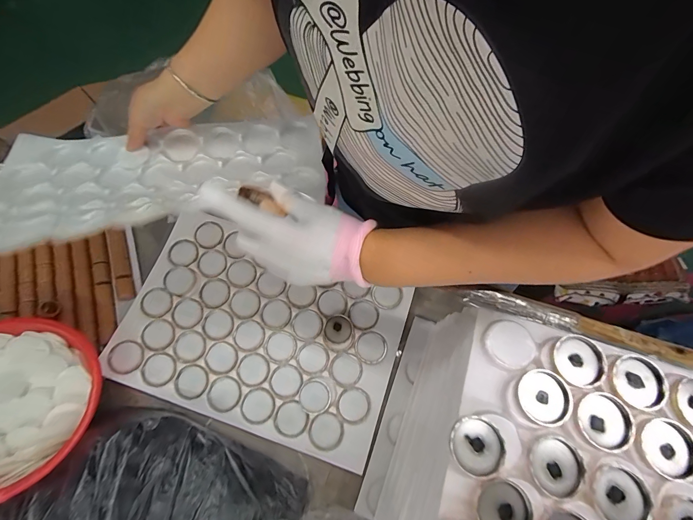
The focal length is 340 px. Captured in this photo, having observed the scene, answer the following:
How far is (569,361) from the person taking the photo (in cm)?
34.0

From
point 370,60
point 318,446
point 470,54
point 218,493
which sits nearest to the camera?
point 470,54

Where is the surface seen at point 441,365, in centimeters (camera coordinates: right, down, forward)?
(13.3, 14.9, 47.7)

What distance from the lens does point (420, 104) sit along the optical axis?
19.3cm

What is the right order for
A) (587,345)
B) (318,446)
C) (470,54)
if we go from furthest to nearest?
(318,446) → (587,345) → (470,54)

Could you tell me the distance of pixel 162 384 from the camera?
53.1 cm

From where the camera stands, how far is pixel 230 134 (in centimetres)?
51.7

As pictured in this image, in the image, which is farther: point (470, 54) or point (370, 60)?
point (370, 60)

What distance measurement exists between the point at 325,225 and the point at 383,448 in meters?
0.392

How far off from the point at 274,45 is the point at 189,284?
39.8cm

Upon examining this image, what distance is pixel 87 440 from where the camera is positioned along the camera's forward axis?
0.449 metres

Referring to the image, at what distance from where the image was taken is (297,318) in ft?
1.874

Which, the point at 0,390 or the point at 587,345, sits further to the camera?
the point at 0,390

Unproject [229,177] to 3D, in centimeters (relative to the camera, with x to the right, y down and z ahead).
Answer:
(-16.5, -11.7, 48.1)

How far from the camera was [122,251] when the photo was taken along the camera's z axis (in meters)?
0.602

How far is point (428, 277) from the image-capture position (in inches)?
11.73

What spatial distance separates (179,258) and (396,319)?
395mm

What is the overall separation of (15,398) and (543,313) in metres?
0.824

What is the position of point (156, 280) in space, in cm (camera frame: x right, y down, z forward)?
(-32.5, 3.5, 58.1)

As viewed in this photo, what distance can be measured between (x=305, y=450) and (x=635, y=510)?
38.5 centimetres

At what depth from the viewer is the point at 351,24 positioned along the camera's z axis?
19.1 cm

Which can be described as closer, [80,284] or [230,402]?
[230,402]

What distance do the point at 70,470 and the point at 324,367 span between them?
349 millimetres
